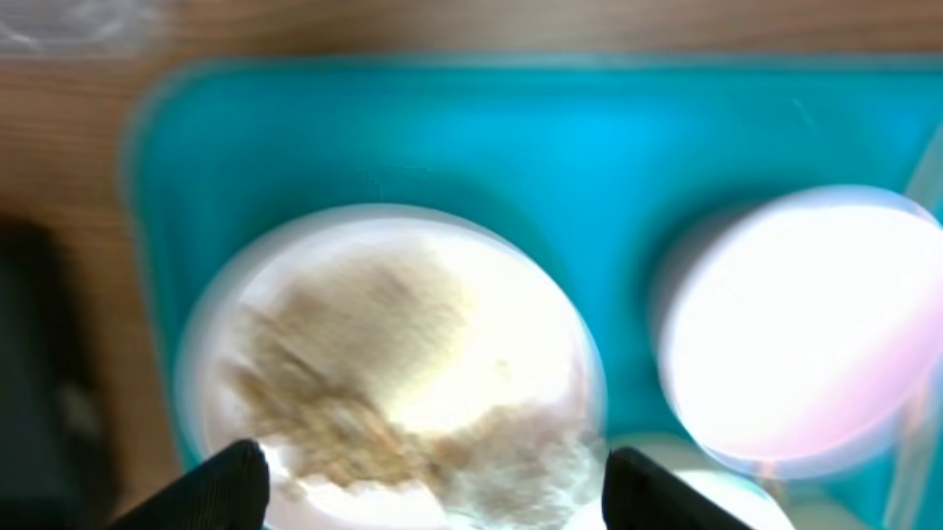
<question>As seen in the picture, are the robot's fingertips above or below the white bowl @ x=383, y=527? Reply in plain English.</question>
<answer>In the picture, the robot's fingertips are above the white bowl @ x=383, y=527.</answer>
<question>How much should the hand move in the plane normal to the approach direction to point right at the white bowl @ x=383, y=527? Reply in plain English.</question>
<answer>To center the white bowl @ x=383, y=527 on the tool axis, the gripper moves 2.8 cm to the left and 16.5 cm down.</answer>
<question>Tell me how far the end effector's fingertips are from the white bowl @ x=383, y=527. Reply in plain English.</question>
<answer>The gap between the jaw tips and the white bowl @ x=383, y=527 is about 20.4 cm.</answer>
